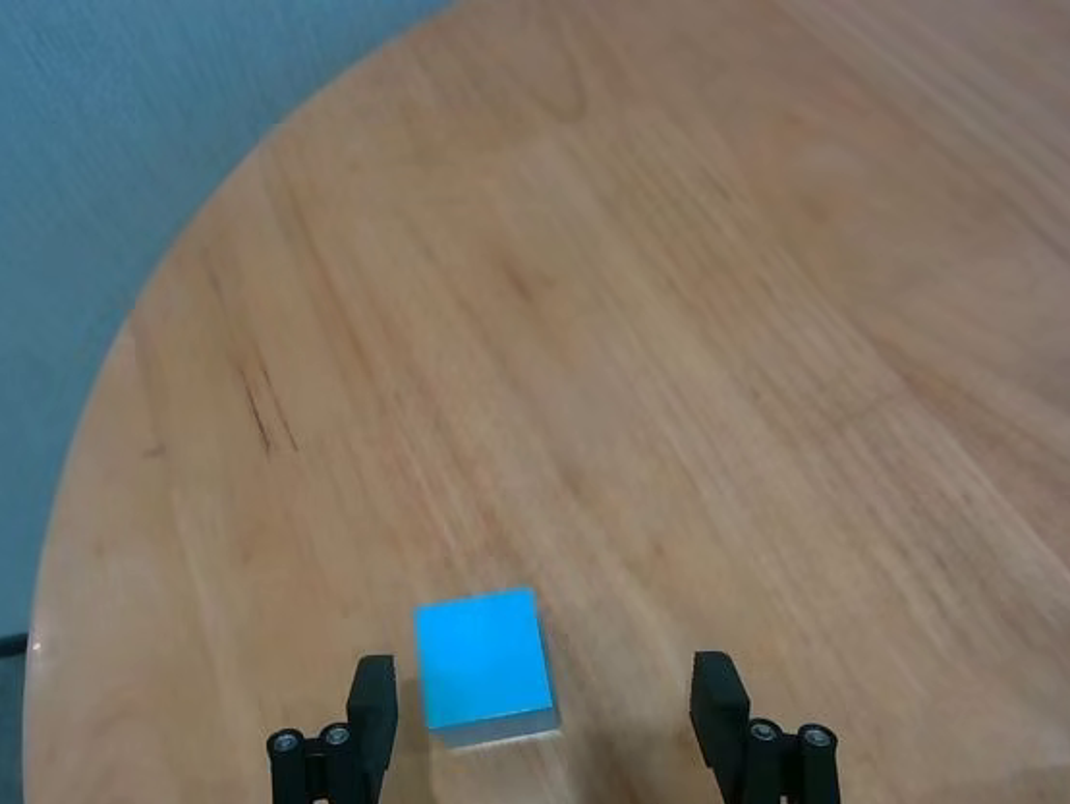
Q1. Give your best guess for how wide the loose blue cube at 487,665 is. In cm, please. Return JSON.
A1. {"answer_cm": 3.1}

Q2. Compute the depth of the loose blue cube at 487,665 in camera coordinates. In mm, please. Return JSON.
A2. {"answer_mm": 181}

